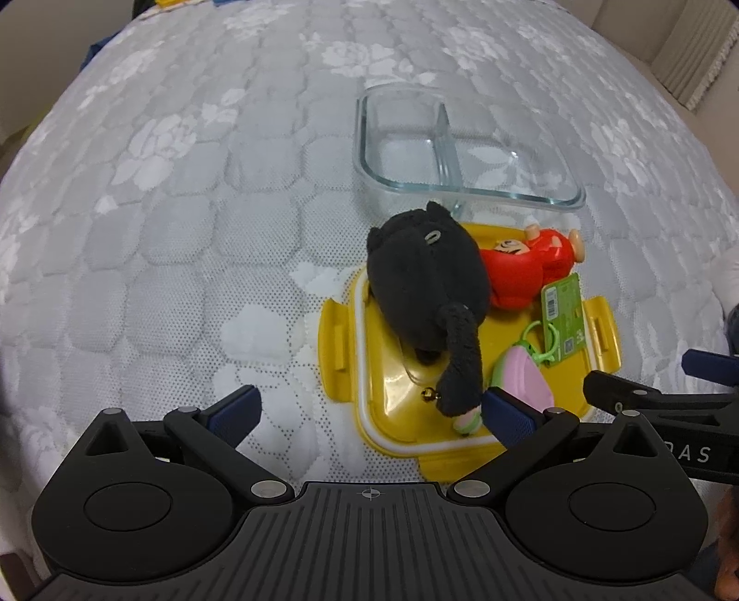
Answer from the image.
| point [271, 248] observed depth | 0.251 meters |
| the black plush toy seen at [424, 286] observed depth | 0.175 meters |
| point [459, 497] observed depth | 0.060 meters |
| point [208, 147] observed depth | 0.290 meters |
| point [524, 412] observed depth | 0.104 meters |
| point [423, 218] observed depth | 0.189 meters |
